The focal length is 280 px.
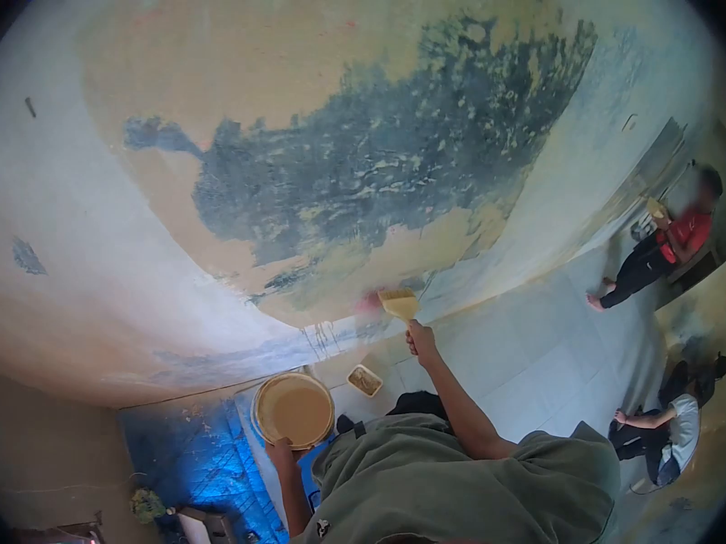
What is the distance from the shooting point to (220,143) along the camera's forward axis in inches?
11.31

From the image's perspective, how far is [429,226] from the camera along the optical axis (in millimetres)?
642

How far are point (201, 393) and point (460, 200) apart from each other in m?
1.579

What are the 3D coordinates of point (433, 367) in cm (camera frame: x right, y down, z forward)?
(14.7, 19.6, 54.0)

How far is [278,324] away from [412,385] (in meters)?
0.857

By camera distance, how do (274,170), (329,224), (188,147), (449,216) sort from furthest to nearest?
(449,216) > (329,224) > (274,170) > (188,147)

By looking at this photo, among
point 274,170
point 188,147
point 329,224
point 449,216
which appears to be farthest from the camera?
point 449,216

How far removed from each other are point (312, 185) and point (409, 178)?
0.174 meters

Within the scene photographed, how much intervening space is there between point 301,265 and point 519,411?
1.544 meters

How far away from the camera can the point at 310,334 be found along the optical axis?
101.2 cm

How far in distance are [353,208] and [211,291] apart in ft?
1.168

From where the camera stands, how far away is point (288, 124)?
11.91 inches

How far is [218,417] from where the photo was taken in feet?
4.057

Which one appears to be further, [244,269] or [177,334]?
[177,334]

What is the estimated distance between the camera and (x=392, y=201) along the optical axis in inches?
20.26

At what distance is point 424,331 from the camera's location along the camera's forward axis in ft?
1.963

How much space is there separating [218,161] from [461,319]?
63.54 inches

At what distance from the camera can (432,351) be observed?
0.570m

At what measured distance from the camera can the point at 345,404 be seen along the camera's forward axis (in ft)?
4.299

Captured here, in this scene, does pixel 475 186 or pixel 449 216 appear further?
pixel 449 216

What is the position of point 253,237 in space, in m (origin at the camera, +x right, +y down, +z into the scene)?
(-0.191, -0.061, 0.462)

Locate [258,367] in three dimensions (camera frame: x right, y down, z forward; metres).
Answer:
(-0.474, 0.433, 1.158)

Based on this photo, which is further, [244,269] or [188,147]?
[244,269]
